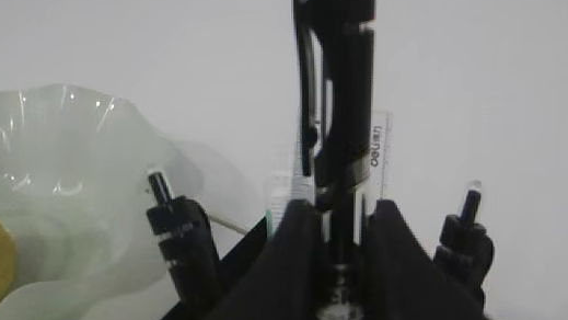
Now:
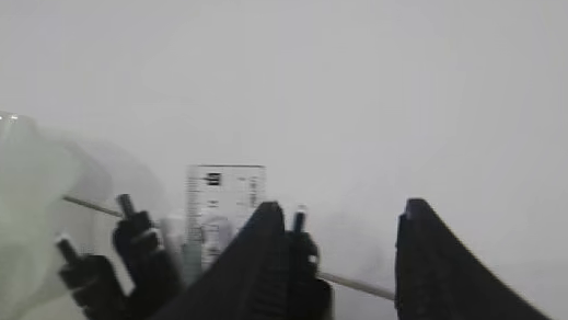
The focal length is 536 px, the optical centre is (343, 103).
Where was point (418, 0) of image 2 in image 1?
[540, 40]
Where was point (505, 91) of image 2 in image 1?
out of view
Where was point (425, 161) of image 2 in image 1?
[555, 201]
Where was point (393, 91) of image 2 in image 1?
[513, 124]
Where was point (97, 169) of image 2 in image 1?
[190, 168]
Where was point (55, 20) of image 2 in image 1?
[168, 33]
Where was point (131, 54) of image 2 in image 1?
[236, 67]
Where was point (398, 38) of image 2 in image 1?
[519, 74]
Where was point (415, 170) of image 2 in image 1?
[543, 209]
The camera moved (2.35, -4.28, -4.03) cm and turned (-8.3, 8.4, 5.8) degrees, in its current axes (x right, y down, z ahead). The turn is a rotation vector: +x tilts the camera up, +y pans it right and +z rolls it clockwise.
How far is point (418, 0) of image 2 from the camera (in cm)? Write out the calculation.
Match in image 1: (540, 40)
Lens distortion: small
Corrected for the turn = (540, 40) rotated by (8.3, -8.4, -5.8) degrees = (448, -52)
Disparity in y = -52 - 0 = -52 px
Pixels from centre = -52 - 103 = -155 px
Depth = (focal length * move down - pixels from centre * move ahead) / disparity = (536 * (-4.28) - (-155) * (-4.03)) / (-52) = (-2294.08 - 624.65) / (-52) = -2918.73 / (-52) = 56.1 cm
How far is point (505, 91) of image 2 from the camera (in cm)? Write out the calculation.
Match in image 1: out of view, so can't triangulate
Estimated depth: about 44.9 cm
